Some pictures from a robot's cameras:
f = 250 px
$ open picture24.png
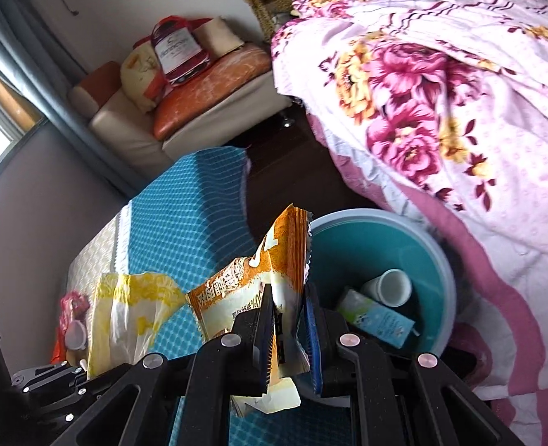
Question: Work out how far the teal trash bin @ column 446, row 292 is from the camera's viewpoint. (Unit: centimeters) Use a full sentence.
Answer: The teal trash bin @ column 446, row 292 sits about 21.1 centimeters away.

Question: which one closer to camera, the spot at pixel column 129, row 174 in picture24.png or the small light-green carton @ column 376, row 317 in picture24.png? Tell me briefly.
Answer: The small light-green carton @ column 376, row 317 in picture24.png.

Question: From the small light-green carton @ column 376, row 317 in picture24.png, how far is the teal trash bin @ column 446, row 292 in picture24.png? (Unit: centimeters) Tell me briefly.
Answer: Around 15.3 centimeters, point to point.

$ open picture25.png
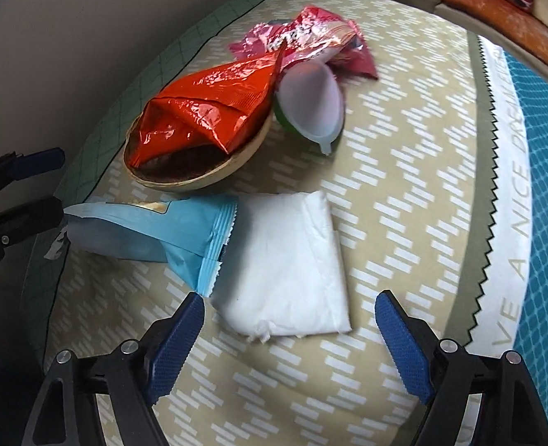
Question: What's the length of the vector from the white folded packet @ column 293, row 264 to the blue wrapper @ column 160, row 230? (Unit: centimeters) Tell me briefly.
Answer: roughly 6.8 centimeters

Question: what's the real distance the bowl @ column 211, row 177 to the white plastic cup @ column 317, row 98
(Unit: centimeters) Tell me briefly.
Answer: The distance is about 9.2 centimeters.

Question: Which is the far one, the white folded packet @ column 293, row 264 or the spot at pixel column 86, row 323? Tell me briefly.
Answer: The spot at pixel column 86, row 323 is further away.

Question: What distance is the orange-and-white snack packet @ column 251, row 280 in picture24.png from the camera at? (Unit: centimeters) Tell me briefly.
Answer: I'd say 13.6 centimeters.

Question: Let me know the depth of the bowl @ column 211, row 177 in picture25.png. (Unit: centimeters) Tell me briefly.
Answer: About 11.6 centimeters from the camera.

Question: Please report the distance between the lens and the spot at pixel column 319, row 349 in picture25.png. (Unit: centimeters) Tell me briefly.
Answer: Roughly 11.7 centimeters.

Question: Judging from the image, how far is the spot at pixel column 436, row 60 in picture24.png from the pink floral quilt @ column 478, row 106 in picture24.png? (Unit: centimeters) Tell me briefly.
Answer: My estimate is 9.1 centimeters.

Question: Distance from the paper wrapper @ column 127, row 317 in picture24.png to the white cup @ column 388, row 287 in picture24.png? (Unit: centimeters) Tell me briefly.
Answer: About 34.7 centimeters apart.

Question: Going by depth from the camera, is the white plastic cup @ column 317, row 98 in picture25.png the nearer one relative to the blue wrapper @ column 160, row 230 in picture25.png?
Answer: No

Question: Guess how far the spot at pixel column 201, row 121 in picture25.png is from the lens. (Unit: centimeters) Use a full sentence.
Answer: The spot at pixel column 201, row 121 in picture25.png sits about 11.2 centimeters away.

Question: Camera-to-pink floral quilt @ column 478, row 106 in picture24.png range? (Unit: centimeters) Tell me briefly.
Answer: I'd estimate 15.9 centimeters.

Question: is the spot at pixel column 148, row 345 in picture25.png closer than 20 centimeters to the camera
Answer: Yes

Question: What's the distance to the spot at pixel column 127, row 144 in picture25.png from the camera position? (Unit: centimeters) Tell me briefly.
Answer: Depth: 13.9 centimeters.

